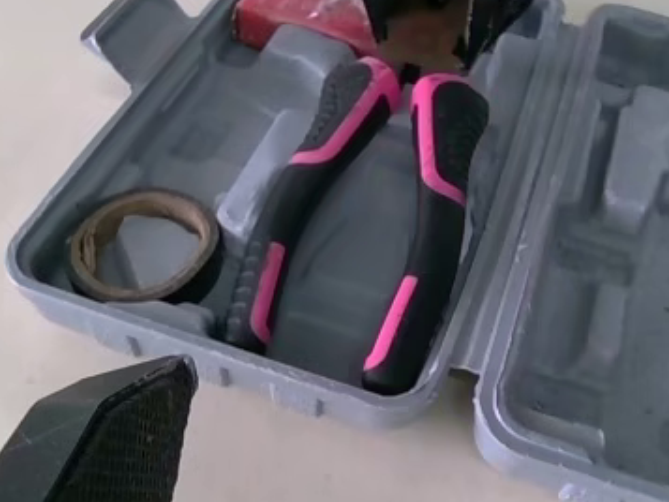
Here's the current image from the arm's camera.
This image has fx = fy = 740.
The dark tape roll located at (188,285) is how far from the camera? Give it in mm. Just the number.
203
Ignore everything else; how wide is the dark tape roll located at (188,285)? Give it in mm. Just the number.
42
